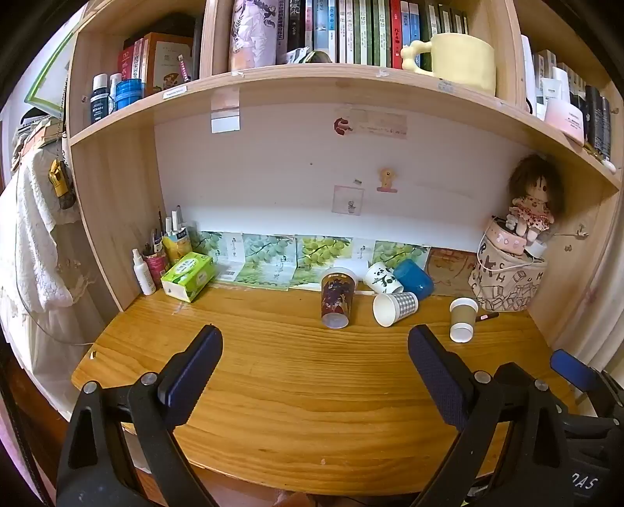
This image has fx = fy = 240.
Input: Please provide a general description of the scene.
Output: The scene shows a wooden desk with a curved shelf above it, viewed from above with black robotic grippers in the foreground. Several cups, a green box and a container of pens rest on the desk, while a doll sits on top of a decorated container at the right. The shelf holds books, a yellow mug-shaped object and various other items.
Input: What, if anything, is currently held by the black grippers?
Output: The black grippers do not appear to be holding anything.
Input: Give me the range from the camera to the pen at (486, 317). Measure in cm.
Output: 47.9
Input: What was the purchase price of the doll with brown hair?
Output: The price of the doll cannot be determined from the photo.
Input: Can you tell if the dark printed cup at (337, 298) is closer to the camera than the wooden desk at (296, 382)?
Output: no
